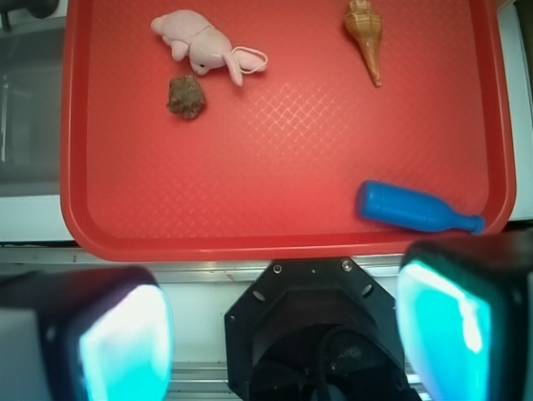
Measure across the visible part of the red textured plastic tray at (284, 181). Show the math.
True span: about 41.4 cm
Edge pixels: (62, 101), (507, 101)
Span in the image = 507 - 62 = 445 px
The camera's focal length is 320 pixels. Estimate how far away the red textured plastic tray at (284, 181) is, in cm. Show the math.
Depth = focal length * true span / span in the image = 320 * 41.4 / 445 = 29.8 cm
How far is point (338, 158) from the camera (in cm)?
29.4
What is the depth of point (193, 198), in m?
0.29
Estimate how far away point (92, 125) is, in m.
0.29
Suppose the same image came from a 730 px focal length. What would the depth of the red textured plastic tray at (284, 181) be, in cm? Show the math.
Depth = focal length * true span / span in the image = 730 * 41.4 / 445 = 67.9 cm
